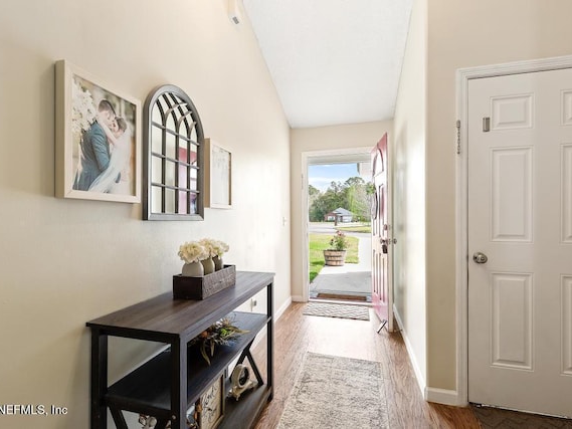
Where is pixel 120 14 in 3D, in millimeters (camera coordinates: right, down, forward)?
(-692, -834, 1243)

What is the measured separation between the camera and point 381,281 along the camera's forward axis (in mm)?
3334

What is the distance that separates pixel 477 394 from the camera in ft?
6.27

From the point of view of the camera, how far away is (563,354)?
5.91 ft

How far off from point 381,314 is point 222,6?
318cm

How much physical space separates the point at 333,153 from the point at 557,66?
2.39m

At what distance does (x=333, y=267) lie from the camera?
20.1ft

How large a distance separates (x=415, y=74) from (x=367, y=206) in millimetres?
3774

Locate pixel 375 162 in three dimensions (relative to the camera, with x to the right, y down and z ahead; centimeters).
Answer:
(106, -62, 364)

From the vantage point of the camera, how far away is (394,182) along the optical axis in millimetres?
3610

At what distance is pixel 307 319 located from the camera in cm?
340

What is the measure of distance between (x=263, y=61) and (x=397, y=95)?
150 cm

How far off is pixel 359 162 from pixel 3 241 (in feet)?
15.7

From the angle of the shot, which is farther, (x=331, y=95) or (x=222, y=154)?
(x=331, y=95)

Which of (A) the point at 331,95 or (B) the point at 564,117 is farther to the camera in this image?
(A) the point at 331,95

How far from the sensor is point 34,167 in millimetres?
903

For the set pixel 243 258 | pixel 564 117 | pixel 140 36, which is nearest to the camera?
pixel 140 36

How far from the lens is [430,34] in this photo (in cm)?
194

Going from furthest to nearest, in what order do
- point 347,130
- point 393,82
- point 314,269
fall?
point 314,269
point 347,130
point 393,82

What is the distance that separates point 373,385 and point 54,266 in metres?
2.04

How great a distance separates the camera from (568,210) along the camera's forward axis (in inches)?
70.4

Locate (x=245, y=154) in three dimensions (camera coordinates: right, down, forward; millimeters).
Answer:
(-348, -517, 2592)

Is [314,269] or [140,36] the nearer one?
[140,36]
